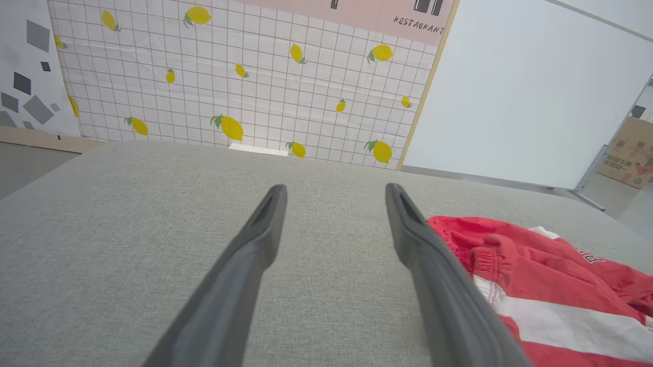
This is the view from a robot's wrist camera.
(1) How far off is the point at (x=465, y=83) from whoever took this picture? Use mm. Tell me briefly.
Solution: Close to 1002 millimeters.
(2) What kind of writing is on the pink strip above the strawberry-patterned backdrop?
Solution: The backdrop is patterned with lemons, not strawberries, and the pink strip above it reads "RESTAURANT".
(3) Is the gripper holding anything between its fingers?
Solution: No, nothing.
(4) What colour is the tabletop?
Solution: The tabletop is grey.
